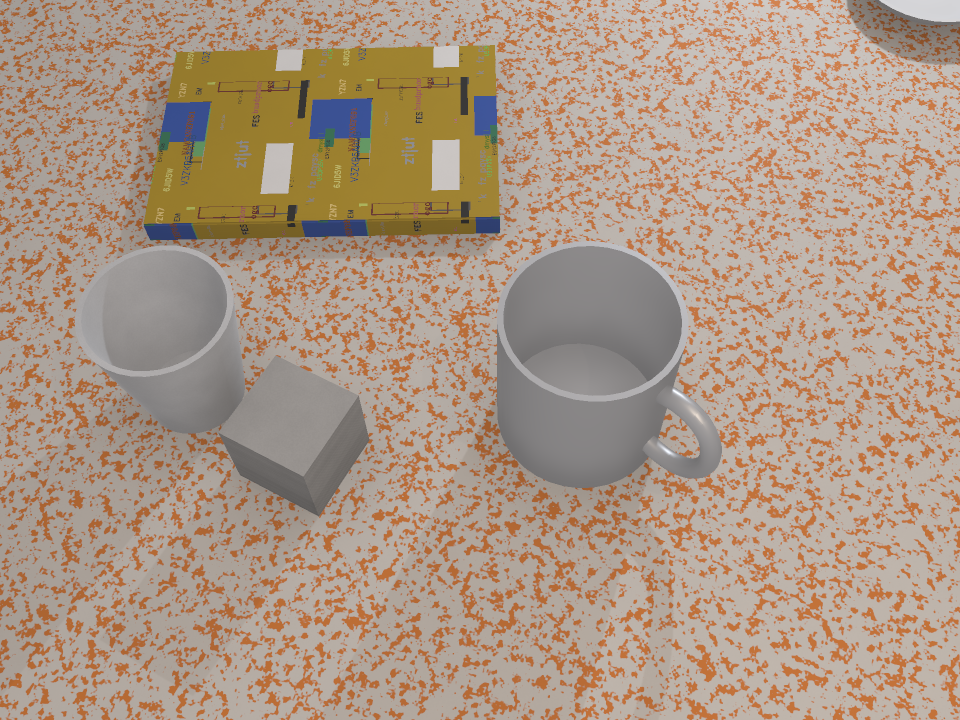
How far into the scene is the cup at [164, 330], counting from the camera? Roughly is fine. 22 inches
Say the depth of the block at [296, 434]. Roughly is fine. 20 inches
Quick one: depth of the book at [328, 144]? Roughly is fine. 25 inches
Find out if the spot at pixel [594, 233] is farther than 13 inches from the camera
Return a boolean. true
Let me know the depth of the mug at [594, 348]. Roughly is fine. 23 inches
